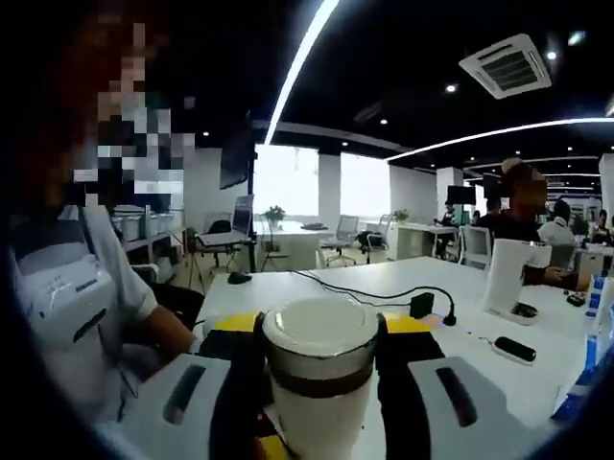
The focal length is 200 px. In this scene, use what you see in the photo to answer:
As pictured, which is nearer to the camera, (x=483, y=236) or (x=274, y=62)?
(x=483, y=236)

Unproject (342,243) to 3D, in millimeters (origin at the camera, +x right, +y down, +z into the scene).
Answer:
(444, 369, 3608)

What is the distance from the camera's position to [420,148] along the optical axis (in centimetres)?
445.9

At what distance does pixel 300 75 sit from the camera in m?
2.44

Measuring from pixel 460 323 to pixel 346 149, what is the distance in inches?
220.50

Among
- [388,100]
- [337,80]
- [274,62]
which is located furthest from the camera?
[388,100]

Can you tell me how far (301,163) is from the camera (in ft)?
16.54

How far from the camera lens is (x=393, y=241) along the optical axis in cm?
378.4

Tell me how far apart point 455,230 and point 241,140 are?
3.77 m

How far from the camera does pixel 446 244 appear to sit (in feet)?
11.91

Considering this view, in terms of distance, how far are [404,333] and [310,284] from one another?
2.269ft

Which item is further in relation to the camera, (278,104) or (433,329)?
(278,104)

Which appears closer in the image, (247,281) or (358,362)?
(358,362)

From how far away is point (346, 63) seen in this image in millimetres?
2103

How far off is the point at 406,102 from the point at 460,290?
11.264 feet

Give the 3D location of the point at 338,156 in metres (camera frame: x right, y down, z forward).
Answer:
(0.577, -1.844, 5.367)

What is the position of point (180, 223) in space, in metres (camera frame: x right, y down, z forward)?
(-2.366, 0.008, 2.936)

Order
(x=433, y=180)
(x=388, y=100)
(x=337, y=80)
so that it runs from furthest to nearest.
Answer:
(x=433, y=180) > (x=388, y=100) > (x=337, y=80)

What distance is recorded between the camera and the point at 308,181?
5100mm

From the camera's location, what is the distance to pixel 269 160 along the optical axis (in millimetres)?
4720

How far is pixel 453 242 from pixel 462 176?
9.480 ft

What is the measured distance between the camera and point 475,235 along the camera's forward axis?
1720 mm

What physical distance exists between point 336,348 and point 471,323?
528 mm
